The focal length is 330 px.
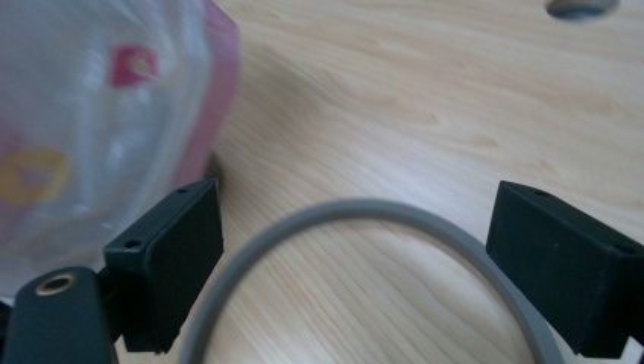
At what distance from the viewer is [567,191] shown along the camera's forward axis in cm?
19.9

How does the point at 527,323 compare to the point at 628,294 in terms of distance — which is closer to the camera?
the point at 628,294

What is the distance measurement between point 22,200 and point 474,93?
0.986ft

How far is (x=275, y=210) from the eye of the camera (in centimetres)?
26.6

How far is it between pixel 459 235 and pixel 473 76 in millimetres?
148

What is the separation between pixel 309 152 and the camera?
29.0cm

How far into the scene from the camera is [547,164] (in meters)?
0.212

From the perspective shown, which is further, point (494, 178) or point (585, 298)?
point (494, 178)

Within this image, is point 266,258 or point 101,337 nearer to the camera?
point 101,337

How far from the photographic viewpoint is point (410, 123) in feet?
0.885

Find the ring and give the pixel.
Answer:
[245,257]

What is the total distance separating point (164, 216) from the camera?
7.6cm

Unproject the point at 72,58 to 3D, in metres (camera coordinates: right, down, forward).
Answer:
(-0.114, -0.056, 0.149)

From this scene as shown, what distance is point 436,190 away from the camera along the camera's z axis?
22.9 cm

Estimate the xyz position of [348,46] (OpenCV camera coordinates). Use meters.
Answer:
(0.030, -0.148, 0.359)

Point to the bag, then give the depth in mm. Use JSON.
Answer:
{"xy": [90, 114], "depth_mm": 163}

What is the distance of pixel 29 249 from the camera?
0.176 m

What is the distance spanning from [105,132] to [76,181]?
1.17 inches

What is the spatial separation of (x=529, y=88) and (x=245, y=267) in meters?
0.254
